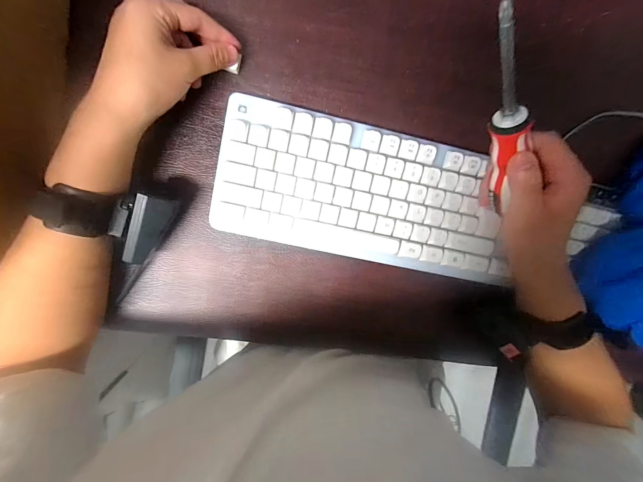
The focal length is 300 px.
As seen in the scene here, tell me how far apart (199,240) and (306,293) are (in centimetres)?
12.2

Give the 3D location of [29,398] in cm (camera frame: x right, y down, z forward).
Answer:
(-20.6, 11.1, 21.4)

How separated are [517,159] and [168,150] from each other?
296 millimetres

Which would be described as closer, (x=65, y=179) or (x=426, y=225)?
(x=65, y=179)

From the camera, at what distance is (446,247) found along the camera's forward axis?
31.0 centimetres

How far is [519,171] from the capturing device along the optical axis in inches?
8.48

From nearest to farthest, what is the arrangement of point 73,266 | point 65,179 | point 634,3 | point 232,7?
point 65,179, point 73,266, point 232,7, point 634,3

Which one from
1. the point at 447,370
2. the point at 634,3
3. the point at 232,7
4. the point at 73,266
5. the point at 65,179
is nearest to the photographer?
the point at 65,179

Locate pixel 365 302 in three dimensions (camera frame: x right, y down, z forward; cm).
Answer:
(4.9, 6.8, 33.3)

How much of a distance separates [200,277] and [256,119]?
0.164 meters

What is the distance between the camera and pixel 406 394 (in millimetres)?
280

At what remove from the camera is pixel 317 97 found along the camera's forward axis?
300 millimetres

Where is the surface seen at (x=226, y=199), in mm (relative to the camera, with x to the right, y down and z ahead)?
(-91, -39, 288)

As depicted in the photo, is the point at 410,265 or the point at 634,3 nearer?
the point at 410,265

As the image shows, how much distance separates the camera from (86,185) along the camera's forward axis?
0.224 meters

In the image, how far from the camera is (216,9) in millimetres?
282

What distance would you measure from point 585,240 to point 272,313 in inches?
13.43

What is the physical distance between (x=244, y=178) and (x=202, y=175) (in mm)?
44

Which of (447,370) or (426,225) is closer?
(426,225)

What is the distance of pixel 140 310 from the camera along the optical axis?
30.4 centimetres

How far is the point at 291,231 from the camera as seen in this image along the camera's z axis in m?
0.296

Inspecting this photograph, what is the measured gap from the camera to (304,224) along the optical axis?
0.971 feet

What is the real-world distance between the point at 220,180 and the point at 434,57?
241 millimetres
